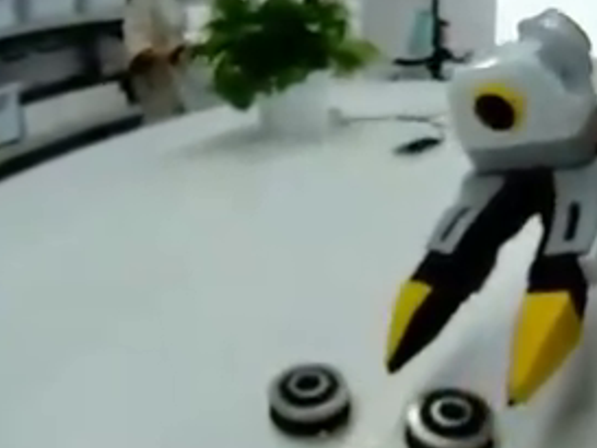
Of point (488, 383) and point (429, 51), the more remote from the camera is point (429, 51).
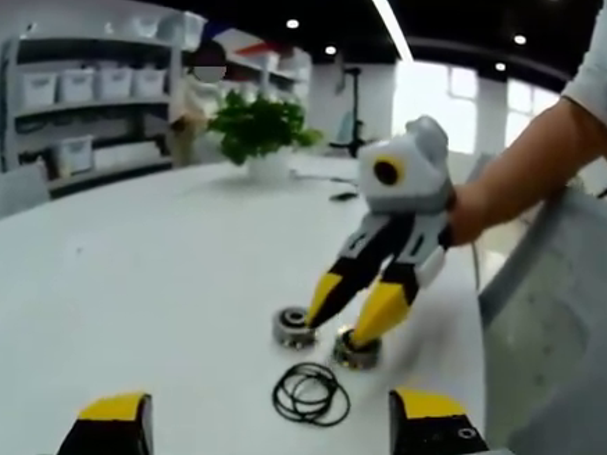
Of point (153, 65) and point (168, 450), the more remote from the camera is point (153, 65).
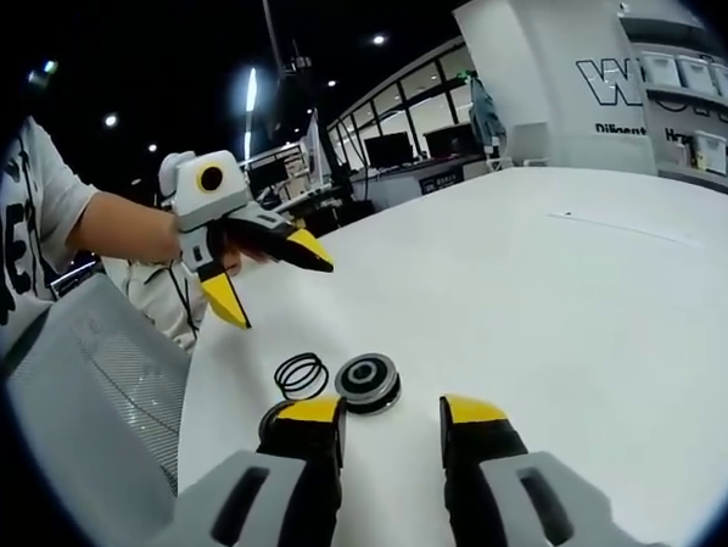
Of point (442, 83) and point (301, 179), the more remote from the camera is point (301, 179).
